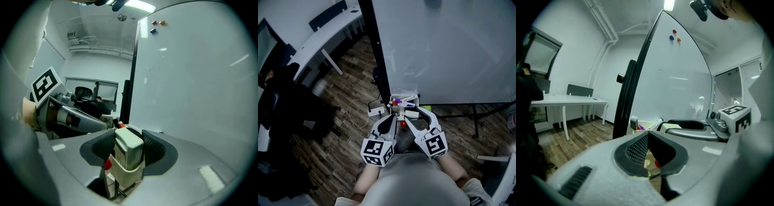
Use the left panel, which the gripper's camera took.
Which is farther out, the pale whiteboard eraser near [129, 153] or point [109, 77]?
Point [109, 77].

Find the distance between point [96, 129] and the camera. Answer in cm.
10.8cm.

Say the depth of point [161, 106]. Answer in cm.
13.4cm.

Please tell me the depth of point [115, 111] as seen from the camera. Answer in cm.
205.4cm.

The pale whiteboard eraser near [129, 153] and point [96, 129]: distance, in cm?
7.6cm.

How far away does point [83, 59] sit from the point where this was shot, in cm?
183.7cm.

